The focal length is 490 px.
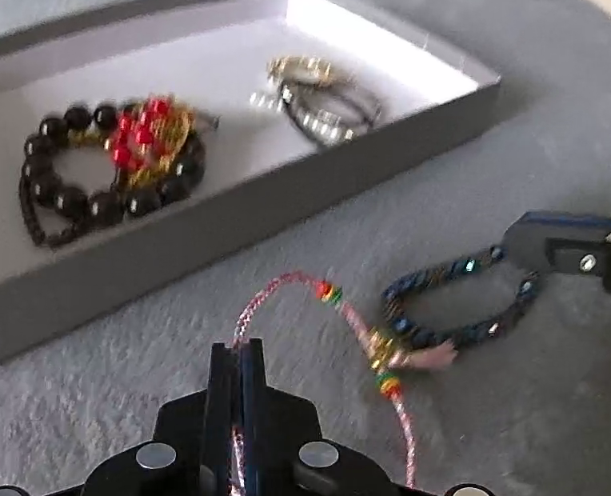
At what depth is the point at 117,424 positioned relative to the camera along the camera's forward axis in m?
0.13

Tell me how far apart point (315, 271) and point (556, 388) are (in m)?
0.10

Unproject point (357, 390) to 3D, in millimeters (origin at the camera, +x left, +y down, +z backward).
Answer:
(-17, 45, -153)

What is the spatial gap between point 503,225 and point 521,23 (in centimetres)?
37.9

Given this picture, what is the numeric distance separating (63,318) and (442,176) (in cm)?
18.6

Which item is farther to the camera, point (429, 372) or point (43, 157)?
point (43, 157)

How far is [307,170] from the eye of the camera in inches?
7.02

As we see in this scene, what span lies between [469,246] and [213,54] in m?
0.20

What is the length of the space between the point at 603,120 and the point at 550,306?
9.52 inches

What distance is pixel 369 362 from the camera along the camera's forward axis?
0.16m

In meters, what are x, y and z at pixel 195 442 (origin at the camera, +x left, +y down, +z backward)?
(0.019, 0.036, -0.084)

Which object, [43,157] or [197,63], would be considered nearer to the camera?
[43,157]

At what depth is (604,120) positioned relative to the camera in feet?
1.12

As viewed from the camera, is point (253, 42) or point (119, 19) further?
point (253, 42)

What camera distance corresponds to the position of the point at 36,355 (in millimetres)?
140

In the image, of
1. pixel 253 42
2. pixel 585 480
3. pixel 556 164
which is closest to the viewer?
pixel 585 480

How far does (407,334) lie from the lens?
16.7 centimetres

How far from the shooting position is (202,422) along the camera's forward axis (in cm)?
9.0

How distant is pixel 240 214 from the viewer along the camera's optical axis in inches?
6.63

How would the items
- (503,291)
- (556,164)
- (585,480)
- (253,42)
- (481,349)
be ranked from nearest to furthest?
1. (585,480)
2. (481,349)
3. (503,291)
4. (556,164)
5. (253,42)

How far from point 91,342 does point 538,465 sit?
0.504 feet

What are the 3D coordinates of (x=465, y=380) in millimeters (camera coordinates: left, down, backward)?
(-56, 45, -160)

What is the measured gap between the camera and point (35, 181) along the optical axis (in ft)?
0.58
